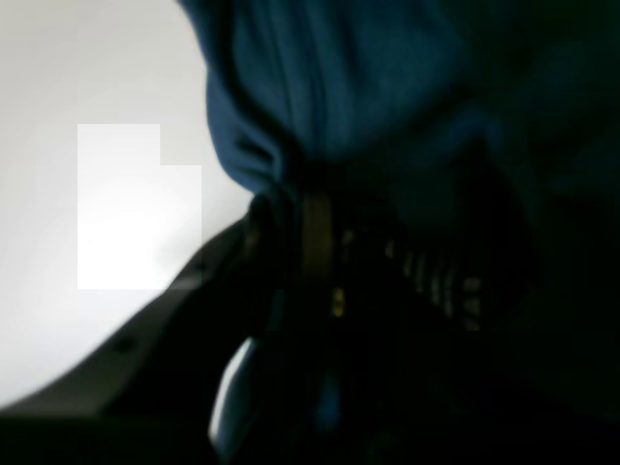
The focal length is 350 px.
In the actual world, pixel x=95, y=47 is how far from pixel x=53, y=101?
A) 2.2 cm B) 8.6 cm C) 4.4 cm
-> A
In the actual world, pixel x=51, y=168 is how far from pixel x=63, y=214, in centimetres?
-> 1.5 cm
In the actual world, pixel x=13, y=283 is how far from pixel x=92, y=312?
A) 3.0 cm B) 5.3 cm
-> A
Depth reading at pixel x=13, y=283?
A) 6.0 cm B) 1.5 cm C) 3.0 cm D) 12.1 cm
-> D
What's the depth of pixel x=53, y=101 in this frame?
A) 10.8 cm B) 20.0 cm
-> A
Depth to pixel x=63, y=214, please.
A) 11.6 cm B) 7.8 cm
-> A
